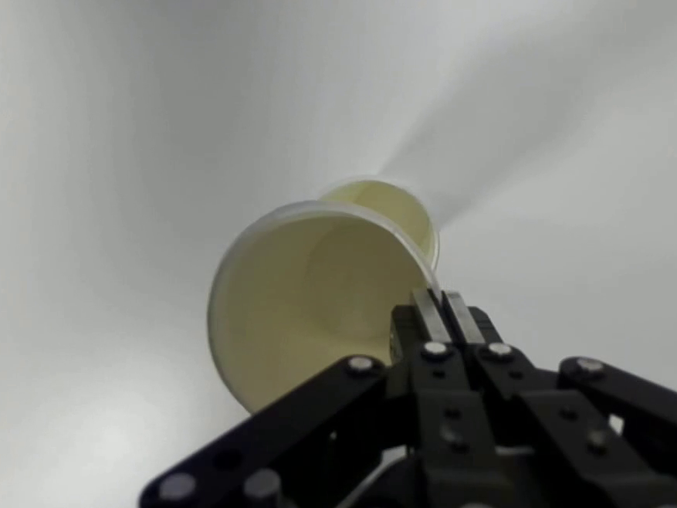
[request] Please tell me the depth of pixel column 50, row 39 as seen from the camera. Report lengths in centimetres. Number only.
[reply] 40.3
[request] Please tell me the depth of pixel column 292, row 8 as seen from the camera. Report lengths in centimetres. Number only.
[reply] 35.7
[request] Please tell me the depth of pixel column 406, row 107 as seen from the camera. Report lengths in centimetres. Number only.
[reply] 35.5
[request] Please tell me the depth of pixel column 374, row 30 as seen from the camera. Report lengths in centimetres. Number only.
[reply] 34.8
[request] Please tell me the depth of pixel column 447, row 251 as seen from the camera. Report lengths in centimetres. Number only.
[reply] 37.2
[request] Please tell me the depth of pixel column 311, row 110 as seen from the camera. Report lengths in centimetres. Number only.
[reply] 37.0
